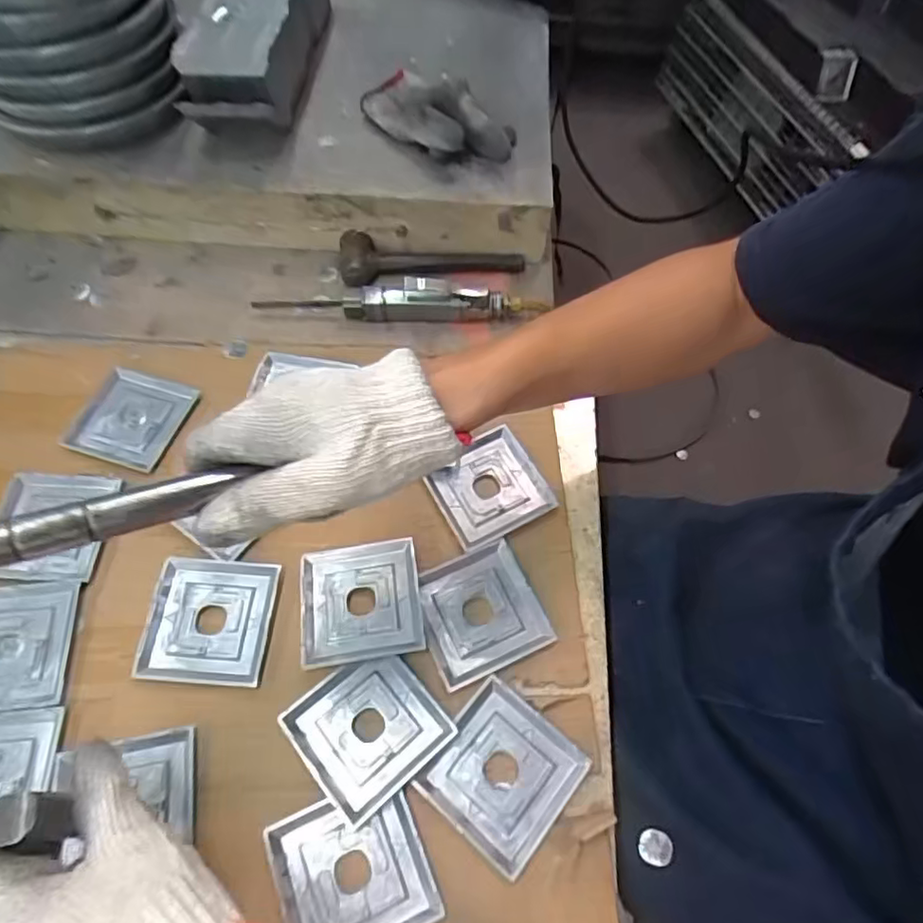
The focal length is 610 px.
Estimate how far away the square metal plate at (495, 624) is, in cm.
46.6
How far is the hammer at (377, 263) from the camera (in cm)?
63.1
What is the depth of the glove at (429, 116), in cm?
61.9
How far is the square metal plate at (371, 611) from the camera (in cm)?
46.2
